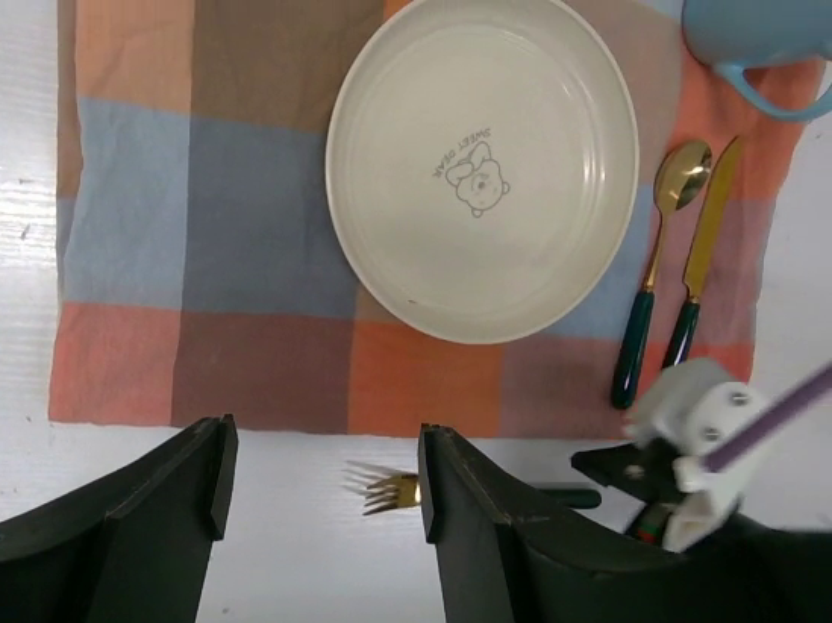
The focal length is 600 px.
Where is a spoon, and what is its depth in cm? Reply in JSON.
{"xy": [685, 170], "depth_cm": 38.9}
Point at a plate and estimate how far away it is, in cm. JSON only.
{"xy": [484, 152], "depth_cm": 35.5}
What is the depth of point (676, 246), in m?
0.408
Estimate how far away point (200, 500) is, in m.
0.130
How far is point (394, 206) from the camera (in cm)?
34.7
